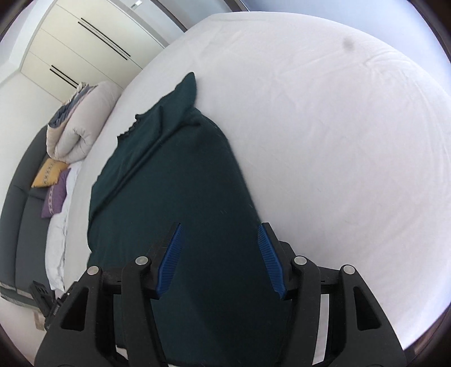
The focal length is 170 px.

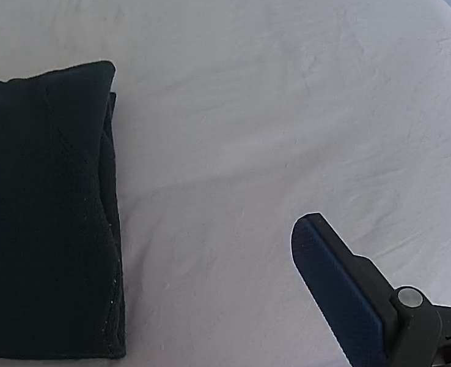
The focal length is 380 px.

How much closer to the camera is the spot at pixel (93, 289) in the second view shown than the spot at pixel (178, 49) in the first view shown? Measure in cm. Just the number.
61.8
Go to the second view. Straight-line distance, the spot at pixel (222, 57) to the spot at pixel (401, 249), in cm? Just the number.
26.3
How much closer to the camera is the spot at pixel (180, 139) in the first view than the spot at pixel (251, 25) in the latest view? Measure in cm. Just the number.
12.4
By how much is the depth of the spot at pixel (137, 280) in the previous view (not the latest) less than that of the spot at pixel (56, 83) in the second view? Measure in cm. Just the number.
23.1
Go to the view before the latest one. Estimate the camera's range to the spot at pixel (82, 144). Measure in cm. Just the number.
106.7
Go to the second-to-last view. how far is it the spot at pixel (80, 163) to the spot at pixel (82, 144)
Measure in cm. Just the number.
25.1
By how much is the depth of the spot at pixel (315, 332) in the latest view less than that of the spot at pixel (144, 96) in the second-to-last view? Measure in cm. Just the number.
49.8
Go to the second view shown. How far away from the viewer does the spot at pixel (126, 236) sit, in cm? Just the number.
27.5
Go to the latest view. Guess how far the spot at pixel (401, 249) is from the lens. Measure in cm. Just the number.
27.4
